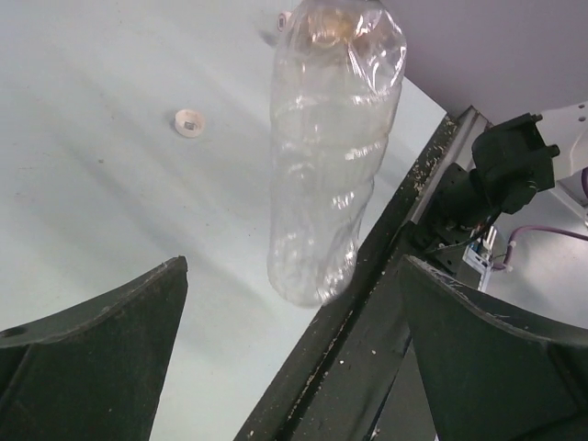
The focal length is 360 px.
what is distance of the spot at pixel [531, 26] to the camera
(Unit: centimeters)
Close to 57.5 centimeters.
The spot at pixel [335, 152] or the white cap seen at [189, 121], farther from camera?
The white cap seen at [189, 121] is further.
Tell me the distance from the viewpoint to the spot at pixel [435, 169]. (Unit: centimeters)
56.1 centimeters.
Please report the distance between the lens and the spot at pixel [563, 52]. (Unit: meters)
0.573 meters.
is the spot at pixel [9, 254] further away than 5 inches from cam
Yes.
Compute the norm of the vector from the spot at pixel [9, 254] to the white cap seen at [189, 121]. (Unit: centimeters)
Best guess: 20.9 centimeters.
